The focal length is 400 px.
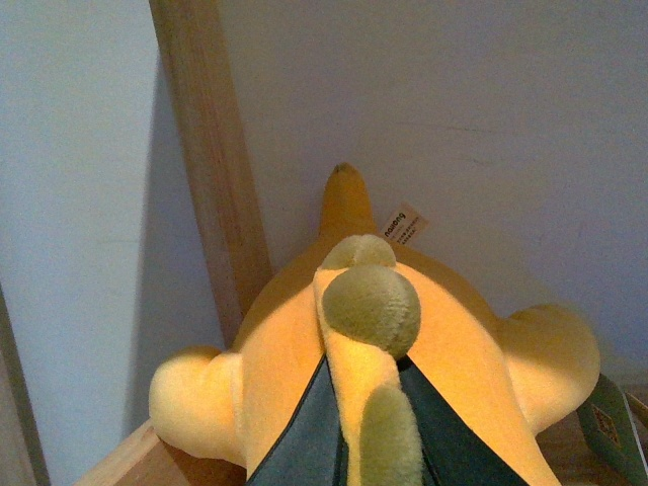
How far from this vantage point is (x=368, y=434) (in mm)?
66

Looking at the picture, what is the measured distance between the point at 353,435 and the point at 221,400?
3.33 inches

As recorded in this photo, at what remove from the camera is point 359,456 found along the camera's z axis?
0.213 feet

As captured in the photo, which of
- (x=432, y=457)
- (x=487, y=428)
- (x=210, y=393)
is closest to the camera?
(x=432, y=457)

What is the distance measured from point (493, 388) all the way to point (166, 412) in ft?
0.372

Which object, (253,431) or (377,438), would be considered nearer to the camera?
(377,438)

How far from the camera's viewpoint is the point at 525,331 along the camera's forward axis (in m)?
0.167

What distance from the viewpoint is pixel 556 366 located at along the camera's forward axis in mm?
152

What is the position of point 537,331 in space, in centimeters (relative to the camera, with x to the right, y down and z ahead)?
(8.9, 3.5, 16.7)

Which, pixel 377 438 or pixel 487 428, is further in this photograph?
pixel 487 428

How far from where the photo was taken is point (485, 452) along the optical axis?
2.44 inches

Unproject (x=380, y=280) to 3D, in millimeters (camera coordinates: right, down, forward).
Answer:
(11, 7, 81)

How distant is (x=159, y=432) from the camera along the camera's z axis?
0.502 feet

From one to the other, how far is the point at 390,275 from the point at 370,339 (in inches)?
0.54

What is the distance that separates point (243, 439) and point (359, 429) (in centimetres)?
7.3

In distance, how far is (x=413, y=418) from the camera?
6.7 centimetres

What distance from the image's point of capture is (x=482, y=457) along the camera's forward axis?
0.061 m
